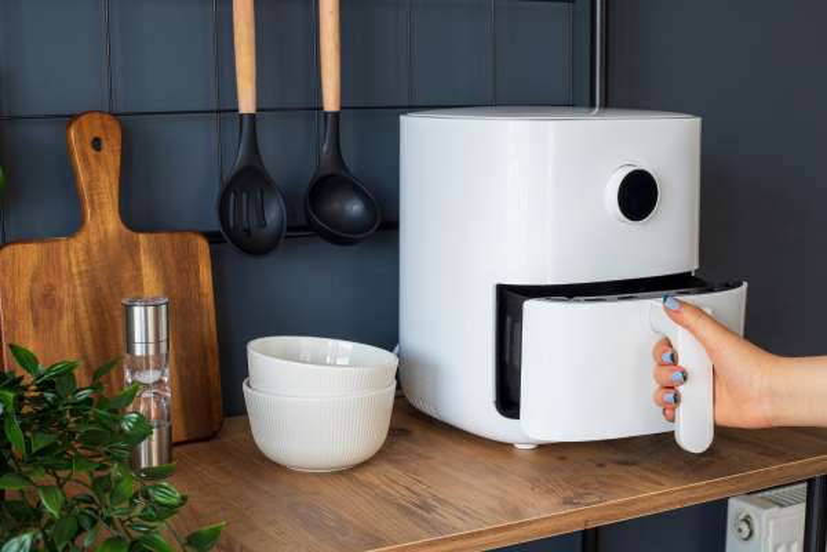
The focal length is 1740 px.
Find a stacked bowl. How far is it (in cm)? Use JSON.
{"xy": [319, 400], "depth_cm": 148.3}
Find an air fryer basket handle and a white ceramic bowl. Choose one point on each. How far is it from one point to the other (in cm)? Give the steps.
Air fryer basket handle: pixel (695, 385), depth: about 147.9 cm
White ceramic bowl: pixel (319, 428), depth: about 149.0 cm
Offset in the image plane: about 32.2 cm
Depth offset = 149.0 - 147.9 = 1.1 cm
Distance = sqrt(offset in the image plane^2 + depth offset^2) = sqrt(32.2^2 + 1.1^2) = 32.2 cm
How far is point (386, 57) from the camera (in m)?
1.78
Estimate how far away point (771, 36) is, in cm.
189.7
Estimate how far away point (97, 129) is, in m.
1.55
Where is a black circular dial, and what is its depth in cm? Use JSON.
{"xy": [637, 195], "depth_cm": 152.0}
